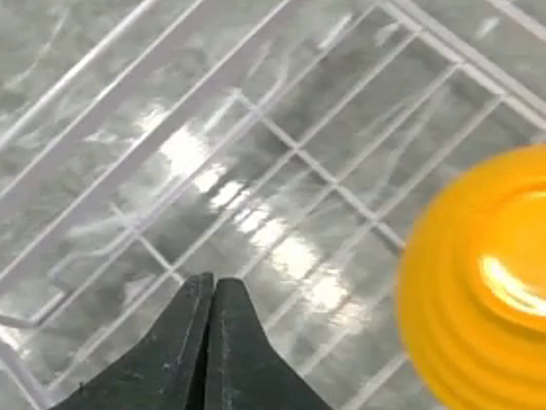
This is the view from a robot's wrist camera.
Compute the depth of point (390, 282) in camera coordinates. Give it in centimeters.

39 centimeters

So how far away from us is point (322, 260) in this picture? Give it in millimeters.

400 millimeters

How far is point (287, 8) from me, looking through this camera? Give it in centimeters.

44 centimeters

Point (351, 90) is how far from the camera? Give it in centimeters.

42 centimeters

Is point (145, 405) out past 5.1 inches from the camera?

No

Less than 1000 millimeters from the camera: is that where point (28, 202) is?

Yes

